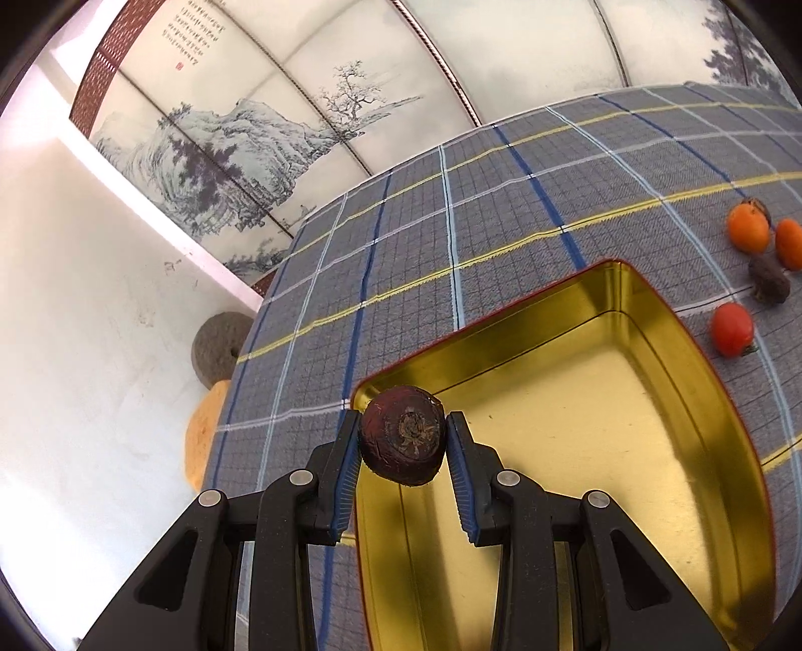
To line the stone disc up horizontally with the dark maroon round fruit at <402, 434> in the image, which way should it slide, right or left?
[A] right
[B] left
A

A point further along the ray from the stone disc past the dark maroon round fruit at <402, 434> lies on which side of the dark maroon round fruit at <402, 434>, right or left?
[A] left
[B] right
B

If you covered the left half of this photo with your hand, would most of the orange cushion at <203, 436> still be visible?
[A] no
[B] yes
A

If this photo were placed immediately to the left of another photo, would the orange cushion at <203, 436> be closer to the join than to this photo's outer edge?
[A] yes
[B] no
B

